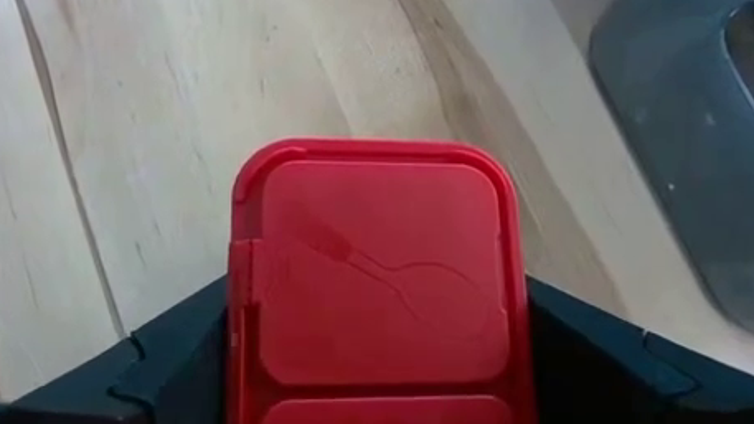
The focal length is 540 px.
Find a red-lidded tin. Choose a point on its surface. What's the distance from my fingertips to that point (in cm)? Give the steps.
Where the fingertips would meet: at (384, 297), depth: about 10.9 cm
Red-lidded tin: at (375, 299), depth: about 8.1 cm
Forward = object depth - fingertip depth = 8.1 - 10.9 = -2.8 cm
Right of the fingertips: about -0.4 cm
Down from the fingertips: about -0.4 cm
Straight-line distance = sqrt(forward^2 + right^2 + down^2) = sqrt((-2.8)^2 + (-0.4)^2 + (-0.4)^2) = 2.9 cm
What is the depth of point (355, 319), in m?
0.080
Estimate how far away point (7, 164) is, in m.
0.163
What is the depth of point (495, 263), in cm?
8.4
